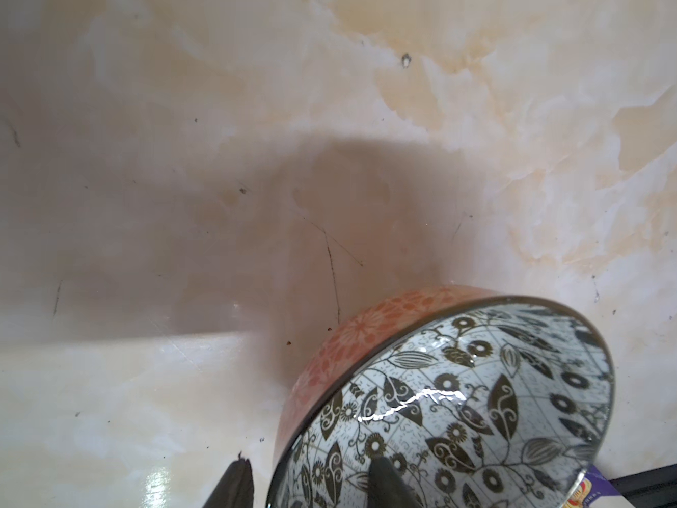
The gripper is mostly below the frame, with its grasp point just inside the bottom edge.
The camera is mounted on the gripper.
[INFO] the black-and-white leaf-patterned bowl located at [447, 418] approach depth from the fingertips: 4.7 centimetres.
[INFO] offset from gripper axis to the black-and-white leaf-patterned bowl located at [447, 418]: 6.2 centimetres right, 2.6 centimetres down.
